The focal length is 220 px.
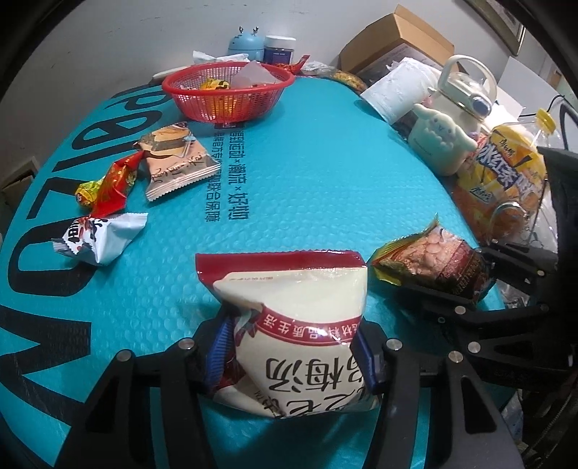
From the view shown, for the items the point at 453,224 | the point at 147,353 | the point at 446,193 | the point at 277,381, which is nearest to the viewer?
the point at 277,381

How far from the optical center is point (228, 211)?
0.169m

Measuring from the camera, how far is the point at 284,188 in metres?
0.190

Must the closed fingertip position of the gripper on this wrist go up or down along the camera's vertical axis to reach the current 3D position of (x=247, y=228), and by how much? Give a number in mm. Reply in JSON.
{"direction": "up", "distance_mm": 46}

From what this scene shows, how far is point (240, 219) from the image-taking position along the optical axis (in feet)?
0.545

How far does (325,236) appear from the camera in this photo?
0.168m

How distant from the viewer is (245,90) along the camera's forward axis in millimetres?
185

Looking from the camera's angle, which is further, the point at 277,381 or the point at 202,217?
the point at 202,217

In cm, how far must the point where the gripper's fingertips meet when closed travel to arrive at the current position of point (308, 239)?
5.4

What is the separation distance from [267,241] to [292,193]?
5.4cm

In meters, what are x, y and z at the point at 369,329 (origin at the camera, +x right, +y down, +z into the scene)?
(0.035, 0.037, 0.085)

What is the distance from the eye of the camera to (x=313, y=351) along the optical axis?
6.8 cm

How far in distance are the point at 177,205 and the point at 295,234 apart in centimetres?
10.0

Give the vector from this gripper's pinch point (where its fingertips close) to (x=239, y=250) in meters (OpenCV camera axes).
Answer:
(-0.033, -0.030, 0.021)

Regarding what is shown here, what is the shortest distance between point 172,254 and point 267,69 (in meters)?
0.318

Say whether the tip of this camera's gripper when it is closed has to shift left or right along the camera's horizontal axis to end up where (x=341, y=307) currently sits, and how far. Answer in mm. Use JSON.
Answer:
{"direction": "right", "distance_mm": 21}

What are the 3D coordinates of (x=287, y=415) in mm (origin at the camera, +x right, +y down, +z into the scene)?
(0, 65, 66)

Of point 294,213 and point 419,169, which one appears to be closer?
point 294,213

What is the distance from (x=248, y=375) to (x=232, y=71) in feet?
1.316

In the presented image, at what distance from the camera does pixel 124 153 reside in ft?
0.641

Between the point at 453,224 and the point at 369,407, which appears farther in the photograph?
the point at 453,224

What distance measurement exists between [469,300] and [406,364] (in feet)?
0.228

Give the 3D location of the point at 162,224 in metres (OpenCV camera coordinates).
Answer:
(-0.098, -0.015, 0.153)

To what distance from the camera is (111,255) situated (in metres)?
0.116

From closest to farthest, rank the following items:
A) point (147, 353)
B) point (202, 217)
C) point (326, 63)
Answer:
point (147, 353)
point (202, 217)
point (326, 63)

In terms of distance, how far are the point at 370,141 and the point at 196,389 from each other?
304 mm

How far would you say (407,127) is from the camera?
11.64 inches
